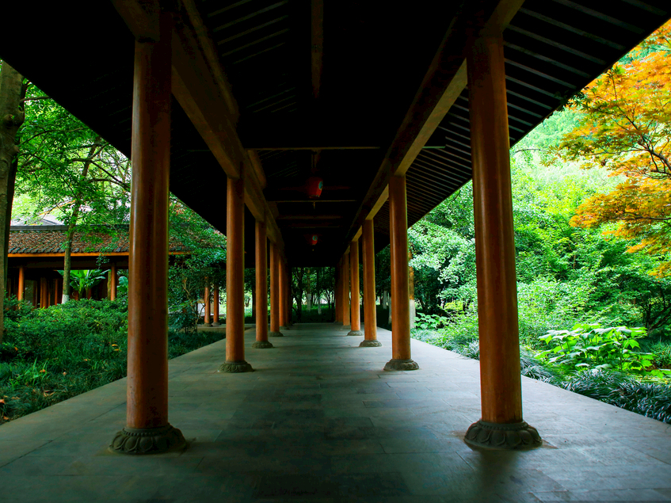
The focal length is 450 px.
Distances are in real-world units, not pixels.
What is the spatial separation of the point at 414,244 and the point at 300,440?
1595 cm

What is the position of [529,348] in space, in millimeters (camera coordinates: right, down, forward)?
(4188, 2096, 10075)

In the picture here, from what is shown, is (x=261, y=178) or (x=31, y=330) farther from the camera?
(x=261, y=178)

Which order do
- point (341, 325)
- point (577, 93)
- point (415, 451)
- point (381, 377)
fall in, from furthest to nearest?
1. point (341, 325)
2. point (381, 377)
3. point (577, 93)
4. point (415, 451)

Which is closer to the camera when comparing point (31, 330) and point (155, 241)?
point (155, 241)

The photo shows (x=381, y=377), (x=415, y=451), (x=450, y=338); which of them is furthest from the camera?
(x=450, y=338)

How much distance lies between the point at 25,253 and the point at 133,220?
18641 millimetres

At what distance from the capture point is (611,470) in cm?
267

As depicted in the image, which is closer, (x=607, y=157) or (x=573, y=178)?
(x=607, y=157)

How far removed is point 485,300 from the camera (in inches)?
128

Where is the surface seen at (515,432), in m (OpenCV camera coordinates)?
(1.20, 1.22, 3.12)

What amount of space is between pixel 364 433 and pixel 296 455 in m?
0.70

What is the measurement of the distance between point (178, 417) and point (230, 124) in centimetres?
324

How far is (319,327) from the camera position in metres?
18.2

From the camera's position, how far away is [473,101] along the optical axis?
3.45 metres

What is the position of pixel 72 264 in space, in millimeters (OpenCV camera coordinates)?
(-12428, 636, 20806)

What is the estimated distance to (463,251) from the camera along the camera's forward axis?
59.7 feet

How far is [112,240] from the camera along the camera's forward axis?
54.3 ft

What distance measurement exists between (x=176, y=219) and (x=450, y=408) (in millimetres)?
12972

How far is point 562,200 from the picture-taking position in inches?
728

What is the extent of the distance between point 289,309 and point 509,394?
1769cm

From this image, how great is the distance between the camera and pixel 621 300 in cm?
1531

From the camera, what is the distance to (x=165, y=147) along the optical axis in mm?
3239
